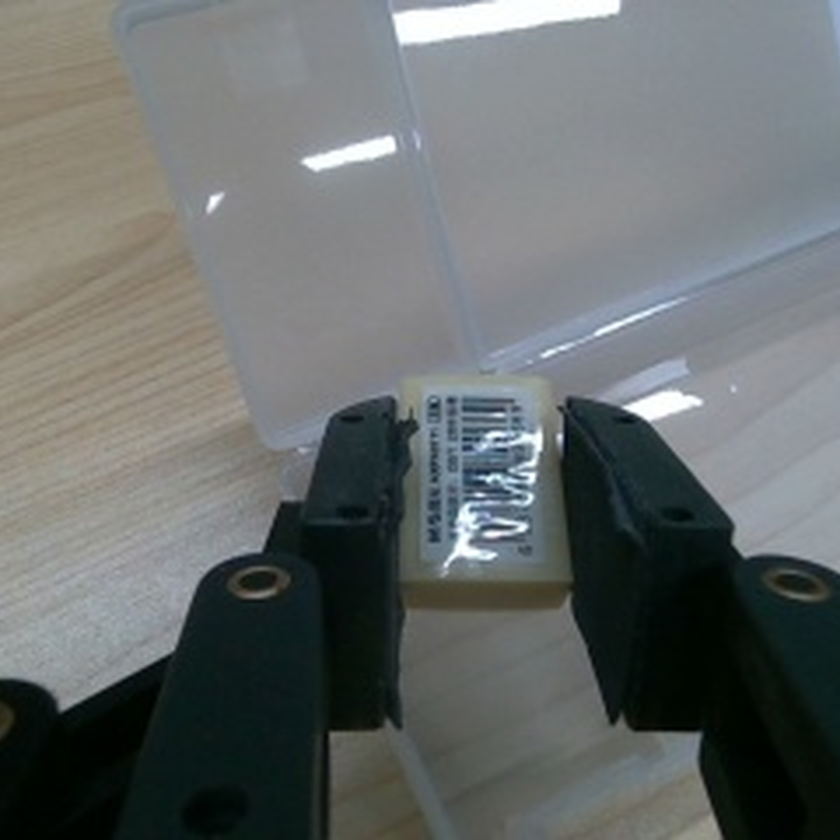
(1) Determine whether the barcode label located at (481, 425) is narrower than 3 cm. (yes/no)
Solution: Yes.
